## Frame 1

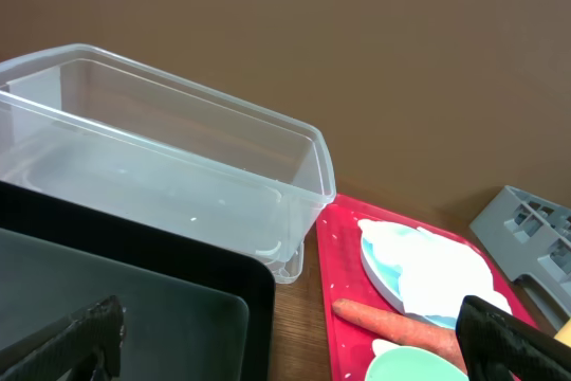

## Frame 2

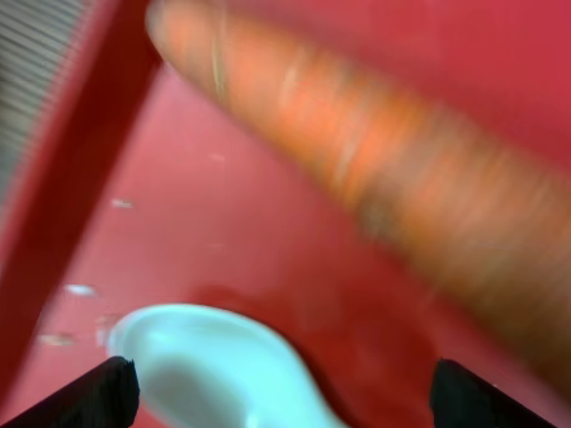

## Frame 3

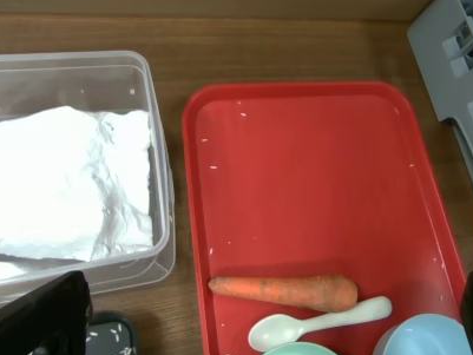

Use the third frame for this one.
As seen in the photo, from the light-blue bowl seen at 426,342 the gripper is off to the left.
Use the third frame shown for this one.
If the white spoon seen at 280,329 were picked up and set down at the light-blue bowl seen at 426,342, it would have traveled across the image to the right.
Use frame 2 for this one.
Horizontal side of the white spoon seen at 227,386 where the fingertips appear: right
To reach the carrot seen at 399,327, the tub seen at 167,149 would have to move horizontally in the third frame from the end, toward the right.
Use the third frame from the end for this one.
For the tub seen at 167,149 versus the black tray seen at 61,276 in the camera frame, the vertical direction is up.
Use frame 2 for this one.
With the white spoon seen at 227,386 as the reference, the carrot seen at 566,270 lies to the right in the picture.
